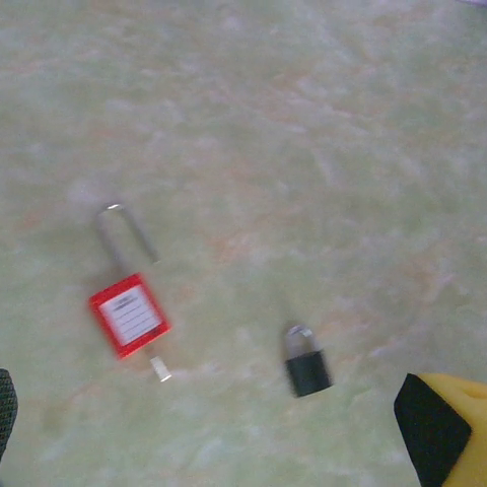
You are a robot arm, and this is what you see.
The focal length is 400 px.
If the red padlock at (x=132, y=319) tows the black padlock at (x=309, y=377) behind it, which way is the pair heading in the image, left or right? -> Left
To stop the red padlock at (x=132, y=319) from being pushed sideways into the black padlock at (x=309, y=377), which side of the red padlock at (x=132, y=319) should a stopper go on, left or right, as the camera sees it? -> Right
